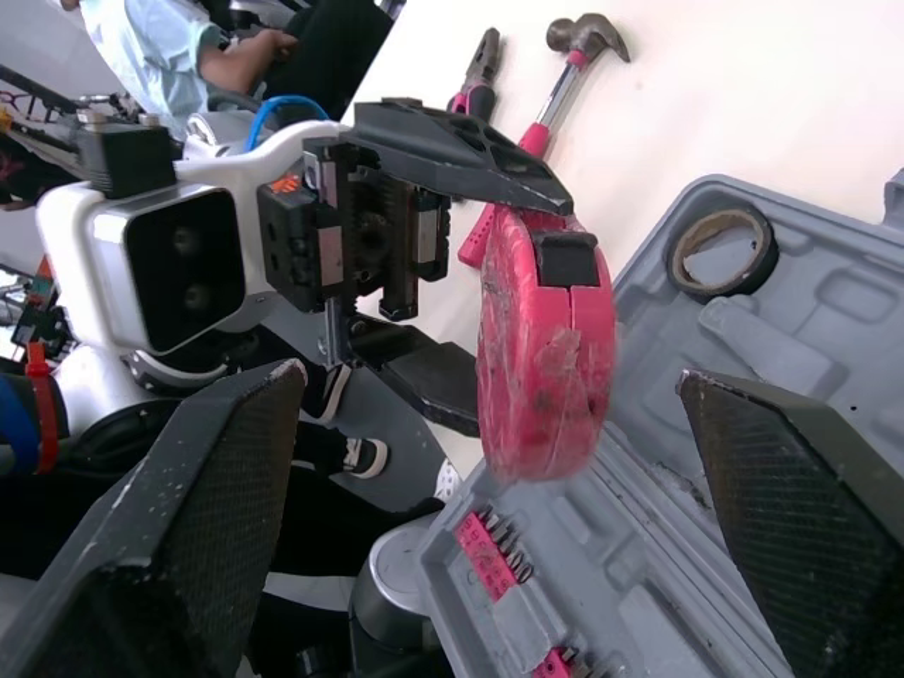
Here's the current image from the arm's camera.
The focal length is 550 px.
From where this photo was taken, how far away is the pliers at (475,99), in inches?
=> 16.5in
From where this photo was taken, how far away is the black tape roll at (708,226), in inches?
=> 9.4in
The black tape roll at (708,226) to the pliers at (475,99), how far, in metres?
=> 0.244m
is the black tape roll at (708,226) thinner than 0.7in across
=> no
